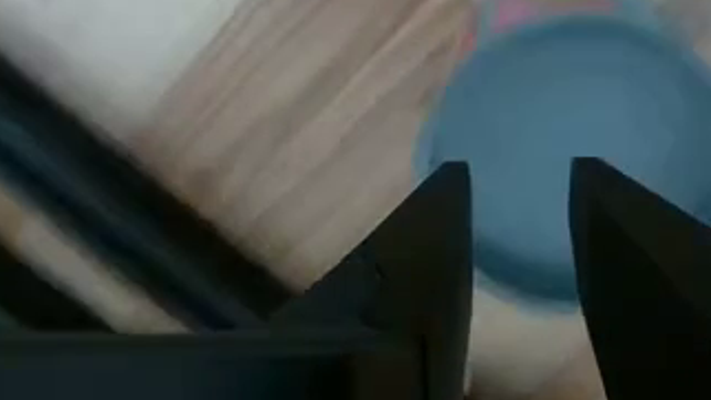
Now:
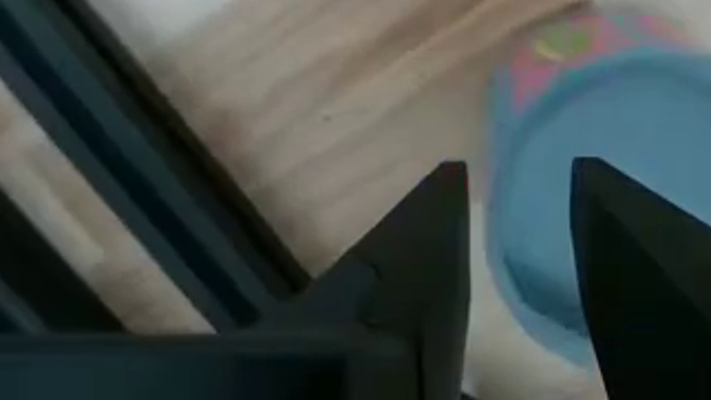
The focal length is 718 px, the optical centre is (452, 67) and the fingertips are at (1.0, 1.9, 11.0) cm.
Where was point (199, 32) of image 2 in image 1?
[163, 104]
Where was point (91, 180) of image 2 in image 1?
[98, 254]
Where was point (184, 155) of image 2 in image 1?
[173, 221]
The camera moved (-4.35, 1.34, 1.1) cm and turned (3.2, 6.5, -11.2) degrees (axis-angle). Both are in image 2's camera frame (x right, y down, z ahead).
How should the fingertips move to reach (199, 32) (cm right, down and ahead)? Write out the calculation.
In image 1: (163, 104)
Lens distortion: small
Corrected for the turn = (163, 104) rotated by (-3.2, -6.5, 11.2) degrees = (57, 79)
Shift in x = 57 - 199 = -142 px
Pixels from centre = 57 - 452 = -395 px
Depth = (focal length · move right - pixels from centre · move ahead) / shift = (718 · (-4.35) - (-395) · 1.1) / (-142) = (-3123.3 - (-434.5)) / (-142) = -2688.8 / (-142) = 18.9 cm
Right of the camera = (x - centre x) · depth / focal length = (199 - 452) · 18.9 / 718 = -6.7 cm
Down from the camera = (y - centre y) · depth / focal length = (32 - 67) · 18.9 / 718 = -0.9 cm
Offset = (right, down, depth) - fingertips = (-6.7, -0.9, 18.9) - (1.0, 1.9, 11.0) = (-7.7, -2.8, 7.9) cm
Between the fingers? no
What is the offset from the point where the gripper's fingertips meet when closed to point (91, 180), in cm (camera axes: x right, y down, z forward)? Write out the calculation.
In image 1: (98, 254)
Lens distortion: small
Corrected for the turn = (98, 254) rotated by (-3.2, -6.5, 11.2) degrees = (-53, 225)
Shift in x = -53 - 91 = -144 px
Pixels from centre = -53 - 452 = -505 px
Depth = (focal length · move right - pixels from centre · move ahead) / shift = (718 · (-4.35) - (-505) · 1.1) / (-144) = (-3123.3 - (-555.5)) / (-144) = -2567.8 / (-144) = 17.8 cm
Right of the camera = (x - centre x) · depth / focal length = (91 - 452) · 17.8 / 718 = -8.9 cm
Down from the camera = (y - centre y) · depth / focal length = (180 - 67) · 17.8 / 718 = 2.8 cm
Offset = (right, down, depth) - fingertips = (-8.9, 2.8, 17.8) - (1.0, 1.9, 11.0) = (-9.9, 0.9, 6.8) cm
Between the fingers? no
